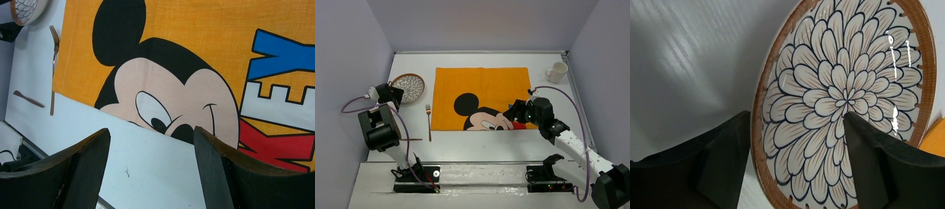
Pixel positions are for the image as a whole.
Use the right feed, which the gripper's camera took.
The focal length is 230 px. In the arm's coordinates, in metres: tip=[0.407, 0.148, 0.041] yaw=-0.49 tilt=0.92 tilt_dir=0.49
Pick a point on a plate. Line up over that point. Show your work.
Plate: at (846, 81)
Where the gripper would land: (783, 108)
Error right in the image ~ 0.067 m
Error up in the image ~ 0.015 m
Image right, in the arm's axes = (cos(yaw), sin(yaw)) = (cos(-0.49), sin(-0.49)) = (0.882, -0.471)
Image up, in the arm's axes = (-sin(yaw), cos(yaw)) = (0.471, 0.882)
Move = error right * image right + error up * image up = 0.067 * (0.882, -0.471) + 0.015 * (0.471, 0.882) = (0.066, -0.018) m
Target = tip + move = (0.407, 0.148) + (0.066, -0.018) = (0.473, 0.130) m
Distance to move = sqrt(0.066**2 + (-0.018)**2) = 0.068 m
Lined up before moving (within 0.02 m)? 0.068 >= 0.02, so no
